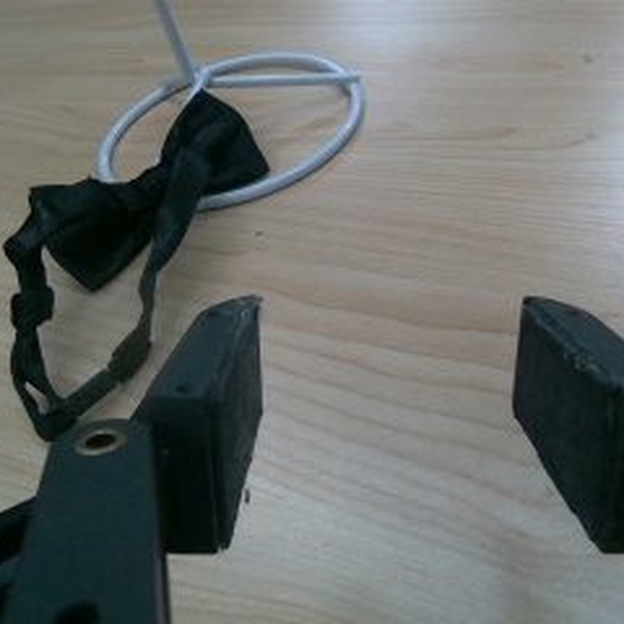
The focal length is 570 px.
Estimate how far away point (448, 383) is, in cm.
16.7
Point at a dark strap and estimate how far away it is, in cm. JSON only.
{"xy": [94, 219], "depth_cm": 21.1}
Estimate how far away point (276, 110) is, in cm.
29.0
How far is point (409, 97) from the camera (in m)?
0.276
